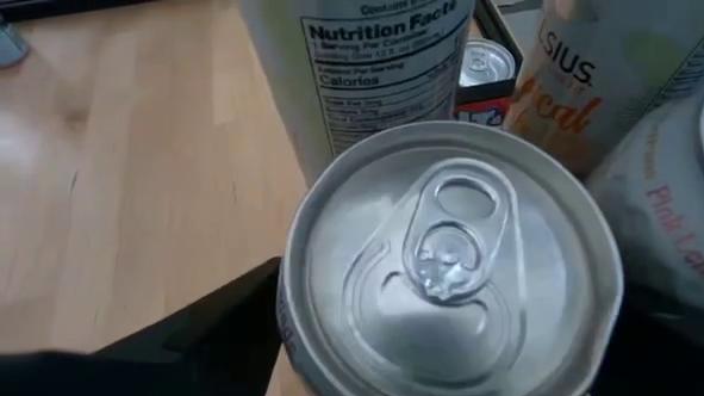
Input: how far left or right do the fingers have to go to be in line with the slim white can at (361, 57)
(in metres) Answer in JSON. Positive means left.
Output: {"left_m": 0.015}
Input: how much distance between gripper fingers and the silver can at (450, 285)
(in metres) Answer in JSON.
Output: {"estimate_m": 0.040}
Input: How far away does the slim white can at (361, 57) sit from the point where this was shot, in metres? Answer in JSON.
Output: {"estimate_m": 0.081}
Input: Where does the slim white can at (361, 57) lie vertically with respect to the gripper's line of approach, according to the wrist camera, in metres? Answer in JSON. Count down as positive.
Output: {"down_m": -0.058}
